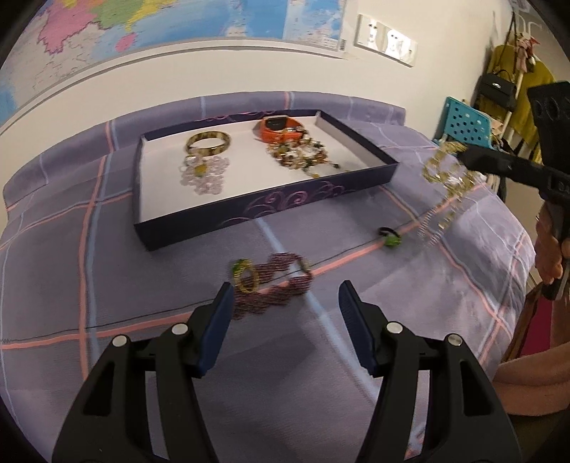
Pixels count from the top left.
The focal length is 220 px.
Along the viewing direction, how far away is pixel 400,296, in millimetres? 155
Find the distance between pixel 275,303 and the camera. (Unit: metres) 0.142
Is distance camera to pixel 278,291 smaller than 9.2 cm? No.
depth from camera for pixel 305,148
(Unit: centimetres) 28.9
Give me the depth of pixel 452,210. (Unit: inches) 10.0
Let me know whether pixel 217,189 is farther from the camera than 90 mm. Yes.
